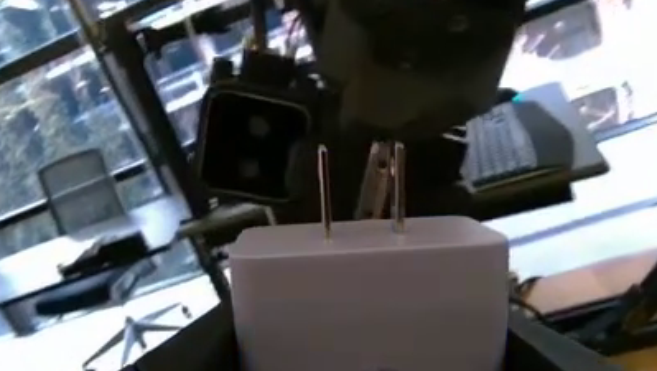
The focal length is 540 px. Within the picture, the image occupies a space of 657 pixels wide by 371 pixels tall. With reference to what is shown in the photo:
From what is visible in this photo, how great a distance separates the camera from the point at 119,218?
2514mm

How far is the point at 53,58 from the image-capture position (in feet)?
10.60

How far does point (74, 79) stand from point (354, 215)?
11.461 ft

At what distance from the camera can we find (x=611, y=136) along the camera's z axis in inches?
127.05

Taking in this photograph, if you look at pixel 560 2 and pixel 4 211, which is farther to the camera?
pixel 4 211

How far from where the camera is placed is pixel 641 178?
8.535 ft

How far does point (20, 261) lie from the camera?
2402 millimetres

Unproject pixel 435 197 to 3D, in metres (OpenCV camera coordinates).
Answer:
(0.043, 0.005, 0.217)

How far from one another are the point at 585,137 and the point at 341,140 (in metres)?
0.83

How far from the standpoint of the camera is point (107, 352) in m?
2.97

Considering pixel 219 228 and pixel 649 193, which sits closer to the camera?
pixel 219 228

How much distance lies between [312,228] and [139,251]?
1.84 metres

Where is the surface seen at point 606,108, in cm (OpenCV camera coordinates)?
(162.8, -44.7, 320.7)

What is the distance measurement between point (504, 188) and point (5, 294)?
1909 mm

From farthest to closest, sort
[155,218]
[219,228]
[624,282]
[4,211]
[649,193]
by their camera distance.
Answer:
[4,211]
[649,193]
[155,218]
[219,228]
[624,282]

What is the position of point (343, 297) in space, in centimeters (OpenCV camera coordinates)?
(0.2, 1.8, 8.3)

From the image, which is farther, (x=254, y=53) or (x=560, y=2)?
(x=560, y=2)

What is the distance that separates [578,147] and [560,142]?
4.0cm

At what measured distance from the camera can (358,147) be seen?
20.7cm

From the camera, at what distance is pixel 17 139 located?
3374 mm

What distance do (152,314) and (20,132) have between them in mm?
1464

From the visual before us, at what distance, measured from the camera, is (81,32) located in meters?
3.17

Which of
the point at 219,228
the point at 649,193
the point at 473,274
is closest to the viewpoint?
the point at 473,274
